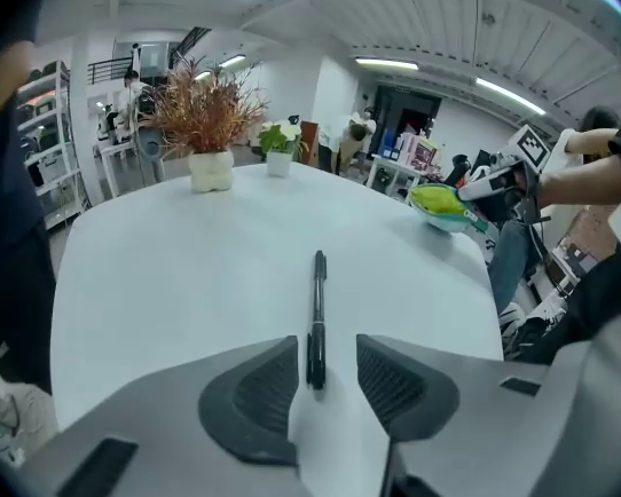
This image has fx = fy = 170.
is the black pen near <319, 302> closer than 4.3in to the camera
No
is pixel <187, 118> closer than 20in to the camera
Yes
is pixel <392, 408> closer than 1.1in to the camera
No
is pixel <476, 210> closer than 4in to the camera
No
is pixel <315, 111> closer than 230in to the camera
Yes
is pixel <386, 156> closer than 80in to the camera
Yes
